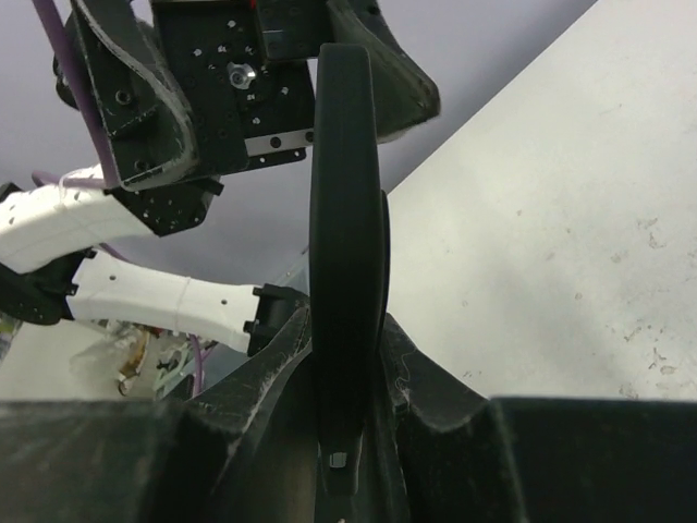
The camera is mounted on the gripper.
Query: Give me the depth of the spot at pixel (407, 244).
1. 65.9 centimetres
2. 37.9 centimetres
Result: 1
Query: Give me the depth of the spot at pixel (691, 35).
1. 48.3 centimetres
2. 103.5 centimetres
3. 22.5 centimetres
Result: 1
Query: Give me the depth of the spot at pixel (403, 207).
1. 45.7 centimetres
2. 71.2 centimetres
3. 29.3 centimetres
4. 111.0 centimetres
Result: 2
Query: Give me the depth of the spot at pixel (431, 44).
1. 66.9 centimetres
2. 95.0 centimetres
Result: 1
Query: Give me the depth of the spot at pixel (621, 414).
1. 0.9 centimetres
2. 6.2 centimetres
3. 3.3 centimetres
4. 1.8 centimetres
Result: 3
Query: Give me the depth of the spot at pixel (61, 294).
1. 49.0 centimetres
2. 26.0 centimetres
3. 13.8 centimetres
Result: 1
